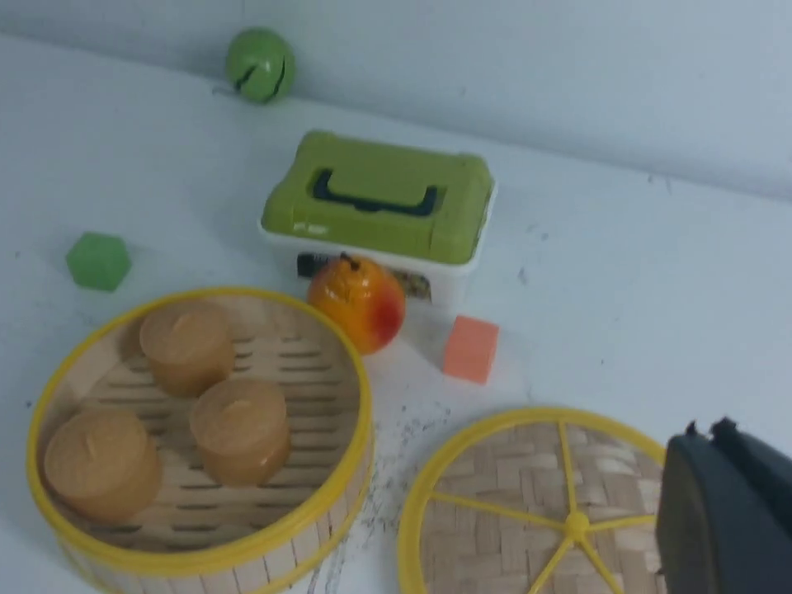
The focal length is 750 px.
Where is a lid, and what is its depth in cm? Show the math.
Position in the image: (379, 196)
Edge pixels: (284, 178), (485, 214)
Size in pixels = √((485 − 284)² + (214 − 178)²) = 204 px
True size ≈ 17.8 cm
Distance from the camera = focal length × true size ÷ size in pixels = 750 × 17.8 ÷ 204 = 65.4 cm
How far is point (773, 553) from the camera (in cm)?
8.3
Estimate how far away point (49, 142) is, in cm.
82.7
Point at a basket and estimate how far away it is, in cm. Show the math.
Position in the image: (218, 541)
Edge pixels: (28, 440), (372, 440)
Size in pixels = 372 − 28 = 344 px
True size ≈ 22.1 cm
Distance from the camera = focal length × true size ÷ size in pixels = 750 × 22.1 ÷ 344 = 48.2 cm
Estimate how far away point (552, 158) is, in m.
0.829
